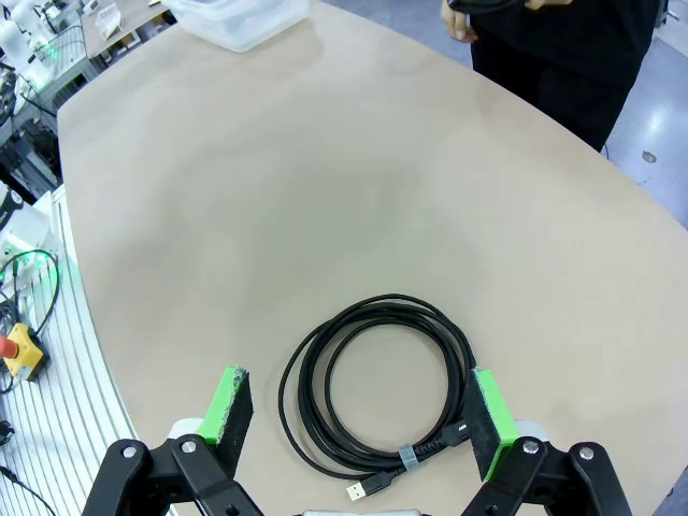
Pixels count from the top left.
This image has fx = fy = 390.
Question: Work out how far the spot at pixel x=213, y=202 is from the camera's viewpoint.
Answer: 0.444m or so.

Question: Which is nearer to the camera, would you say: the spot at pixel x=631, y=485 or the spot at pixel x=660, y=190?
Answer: The spot at pixel x=631, y=485 is the nearer one.

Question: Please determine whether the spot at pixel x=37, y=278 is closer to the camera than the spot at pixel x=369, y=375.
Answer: no

